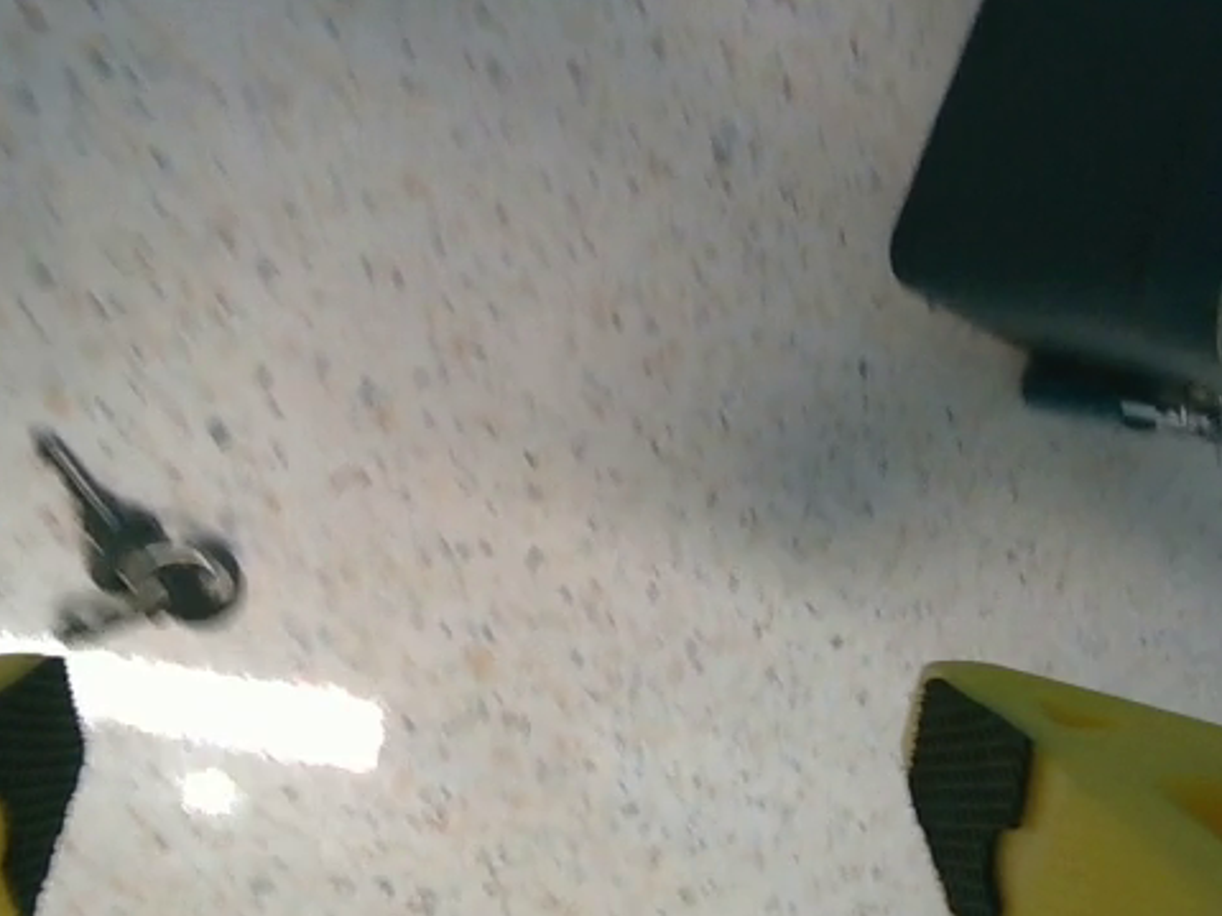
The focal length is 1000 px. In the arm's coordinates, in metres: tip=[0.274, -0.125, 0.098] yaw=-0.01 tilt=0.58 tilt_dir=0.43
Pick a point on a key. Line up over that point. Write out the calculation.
Key: pixel (128, 544)
Going straight down, the gripper lands at: (222, 439)
Error right in the image ≈ -0.017 m
Error up in the image ≈ -0.014 m
Image right, in the arm's axes = (cos(yaw), sin(yaw)) = (cos(-0.01), sin(-0.01)) = (1.000, -0.010)
Image up, in the arm's axes = (-sin(yaw), cos(yaw)) = (0.010, 1.000)
Move = error right · image right + error up · image up = -0.017 · (1.000, -0.010) + (-0.014) · (0.010, 1.000) = (-0.017, -0.014) m
Target = tip + move = (0.274, -0.125) + (-0.017, -0.014) = (0.257, -0.139) m
Distance to move = √((-0.017)² + (-0.014)²) = 0.022 m
Lined up already (within 0.02 m)? 0.022 ≥ 0.02, so no
